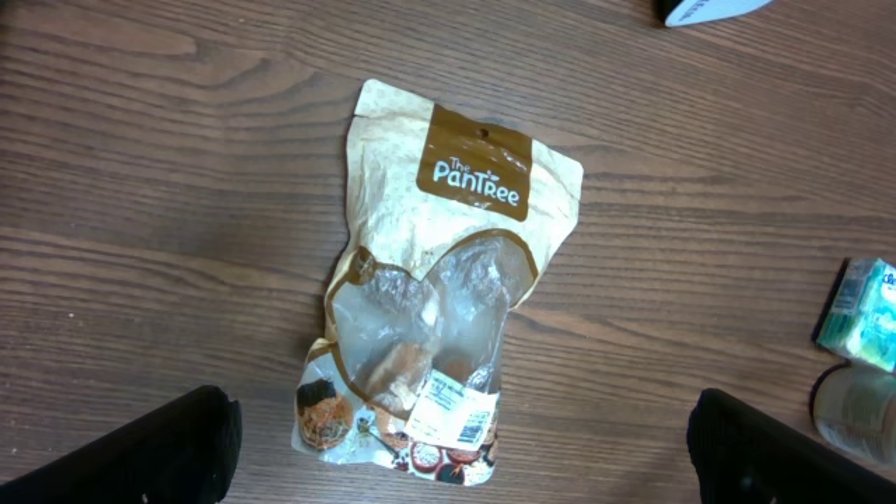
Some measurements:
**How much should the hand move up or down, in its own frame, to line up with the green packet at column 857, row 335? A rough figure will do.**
Down by 13 centimeters.

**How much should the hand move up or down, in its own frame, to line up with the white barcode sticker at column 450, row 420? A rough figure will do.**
Down by 13 centimeters.

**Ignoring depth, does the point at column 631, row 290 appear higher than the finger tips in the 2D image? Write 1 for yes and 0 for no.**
1.

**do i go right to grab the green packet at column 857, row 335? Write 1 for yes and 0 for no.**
1

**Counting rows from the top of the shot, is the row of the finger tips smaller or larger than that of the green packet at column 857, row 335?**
Larger.

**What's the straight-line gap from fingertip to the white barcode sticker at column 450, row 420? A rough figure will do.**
Roughly 18 centimeters.

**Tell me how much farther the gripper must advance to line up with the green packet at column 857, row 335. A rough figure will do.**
Roughly 21 centimeters.

